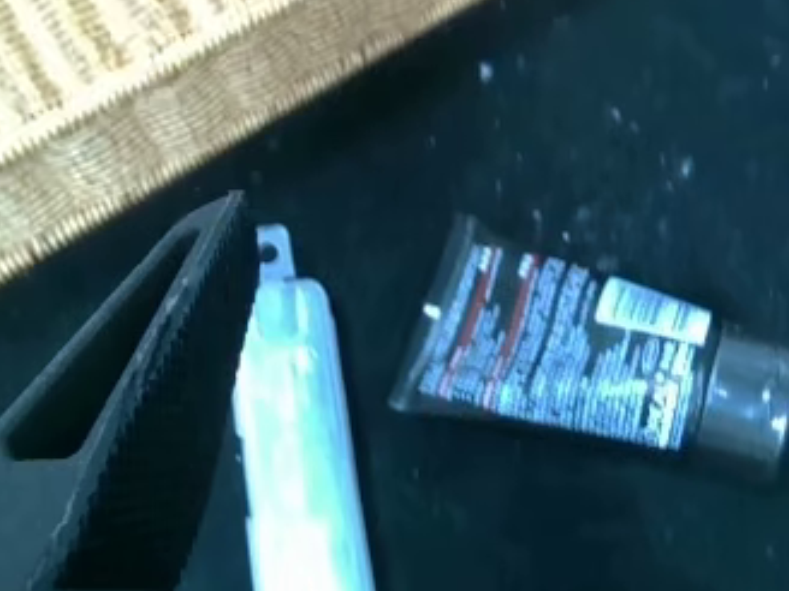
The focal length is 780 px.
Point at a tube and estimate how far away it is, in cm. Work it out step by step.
Position in the image: (561, 351)
Endpoints: (421, 309), (787, 434)
Size in pixels = sqrt((787 - 421)**2 + (434 - 309)**2) = 387 px
Actual size ~ 12.9 cm
Depth = focal length * actual size / size in pixels = 780 * 12.9 / 387 = 26.0 cm
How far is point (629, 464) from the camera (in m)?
0.274
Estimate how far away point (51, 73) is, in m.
0.301
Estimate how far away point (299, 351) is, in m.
0.268
